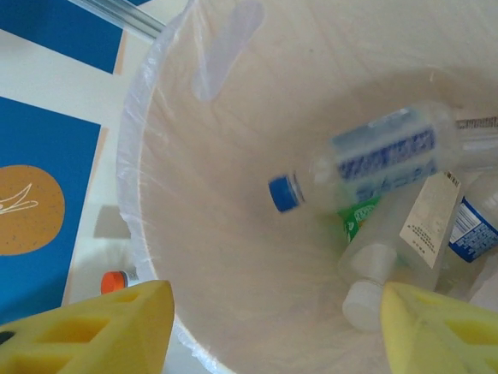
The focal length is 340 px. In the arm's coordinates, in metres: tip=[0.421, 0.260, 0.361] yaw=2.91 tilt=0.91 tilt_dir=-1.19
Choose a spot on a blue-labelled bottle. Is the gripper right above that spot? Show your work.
Blue-labelled bottle: at (476, 224)
Going straight down, the gripper lands at: (429, 274)
Offset right in the picture ≈ 0.021 m
Offset up in the picture ≈ 0.043 m
Picture right, in the arm's axes = (cos(yaw), sin(yaw)) = (cos(2.91), sin(2.91)) = (-0.973, 0.230)
Picture up, in the arm's axes = (-sin(yaw), cos(yaw)) = (-0.230, -0.973)
Move = offset right · picture right + offset up · picture up = 0.021 · (-0.973, 0.230) + 0.043 · (-0.230, -0.973) = (-0.030, -0.037) m
New position = tip + move = (0.421, 0.260) + (-0.030, -0.037) = (0.391, 0.223) m
Distance to move = √((-0.030)² + (-0.037)²) = 0.048 m
Lined up (within 0.02 m)? 0.048 ≥ 0.02, so no
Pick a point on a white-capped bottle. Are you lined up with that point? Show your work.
White-capped bottle: at (376, 284)
Going straight down, the gripper lands at: (429, 274)
Offset right in the picture ≈ -0.026 m
Offset up in the picture ≈ -0.006 m
Picture right, in the arm's axes = (cos(yaw), sin(yaw)) = (cos(2.91), sin(2.91)) = (-0.973, 0.230)
Picture up, in the arm's axes = (-sin(yaw), cos(yaw)) = (-0.230, -0.973)
Move = offset right · picture right + offset up · picture up = -0.026 · (-0.973, 0.230) + (-0.006) · (-0.230, -0.973) = (0.027, 0.000) m
New position = tip + move = (0.421, 0.260) + (0.027, 0.000) = (0.448, 0.260) m
Distance to move = √(0.027² + 0.000²) = 0.027 m
Lined up (within 0.02 m)? 0.027 ≥ 0.02, so no
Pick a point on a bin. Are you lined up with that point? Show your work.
Bin: at (214, 254)
Going straight down, the gripper lands at: (429, 274)
Offset right in the picture ≈ -0.136 m
Offset up in the picture ≈ 0.013 m
Picture right, in the arm's axes = (cos(yaw), sin(yaw)) = (cos(2.91), sin(2.91)) = (-0.973, 0.230)
Picture up, in the arm's axes = (-sin(yaw), cos(yaw)) = (-0.230, -0.973)
Move = offset right · picture right + offset up · picture up = -0.136 · (-0.973, 0.230) + 0.013 · (-0.230, -0.973) = (0.129, -0.044) m
New position = tip + move = (0.421, 0.260) + (0.129, -0.044) = (0.550, 0.216) m
Distance to move = √(0.129² + (-0.044)²) = 0.136 m
Lined up (within 0.02 m)? 0.136 ≥ 0.02, so no
